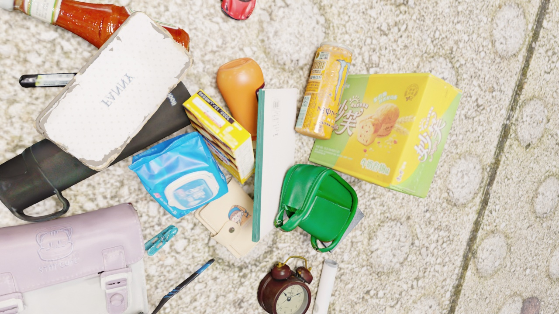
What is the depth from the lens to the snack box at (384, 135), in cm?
60.4
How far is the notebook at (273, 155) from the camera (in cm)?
59.4
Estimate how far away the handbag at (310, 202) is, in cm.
62.9
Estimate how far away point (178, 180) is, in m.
0.502
